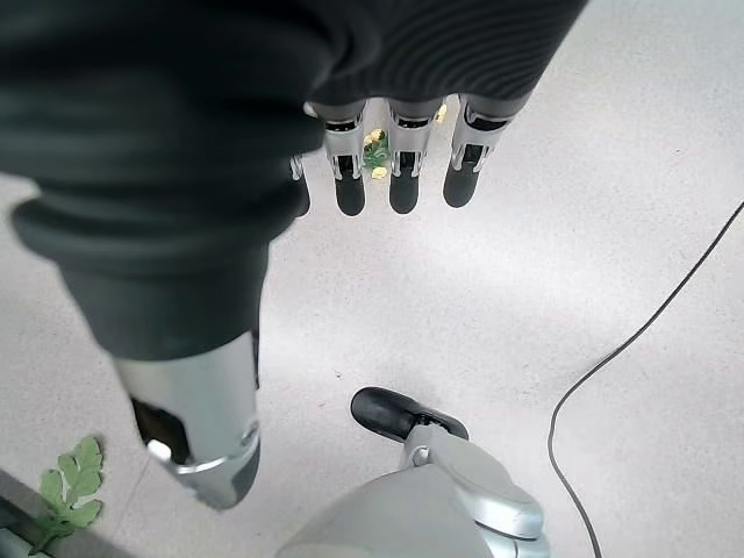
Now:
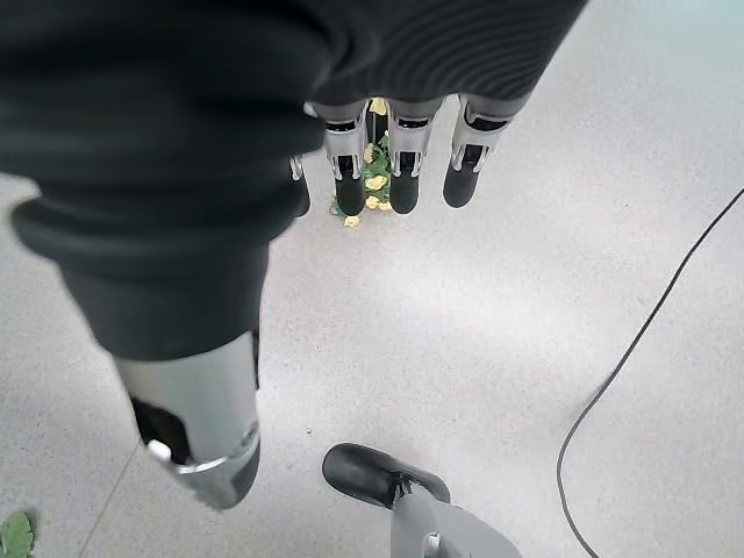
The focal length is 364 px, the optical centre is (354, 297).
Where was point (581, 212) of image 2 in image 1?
[627, 158]
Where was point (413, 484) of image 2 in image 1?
[433, 425]
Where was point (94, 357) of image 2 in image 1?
hidden
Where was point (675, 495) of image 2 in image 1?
[697, 448]
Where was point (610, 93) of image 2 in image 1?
[670, 23]
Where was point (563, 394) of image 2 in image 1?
[589, 348]
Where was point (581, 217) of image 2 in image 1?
[626, 165]
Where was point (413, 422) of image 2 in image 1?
[436, 370]
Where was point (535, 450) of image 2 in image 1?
[555, 400]
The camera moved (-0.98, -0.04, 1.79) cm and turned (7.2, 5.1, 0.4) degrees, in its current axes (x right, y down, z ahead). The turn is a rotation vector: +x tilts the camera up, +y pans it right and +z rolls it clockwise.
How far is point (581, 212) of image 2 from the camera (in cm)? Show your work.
In image 1: (627, 158)
Lens distortion: small
Without the rotation = (627, 158) rotated by (-7.2, -5.1, -0.4) degrees = (570, 213)
Shift in x = 570 - 581 = -11 px
Pixels from centre = 570 - 354 = 216 px
Depth = (focal length · move right - pixels from centre · move ahead) / shift = (364 · (-0.98) - 216 · 1.79) / (-11) = (-356.72 - 386.64) / (-11) = -743.36 / (-11) = 67.6 cm
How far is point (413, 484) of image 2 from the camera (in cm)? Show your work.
In image 1: (433, 425)
Lens distortion: small
Without the rotation = (433, 425) rotated by (-7.2, -5.1, -0.4) degrees = (404, 476)
Shift in x = 404 - 413 = -9 px, too small to triangulate
Estimated depth ≈ 49.2 cm
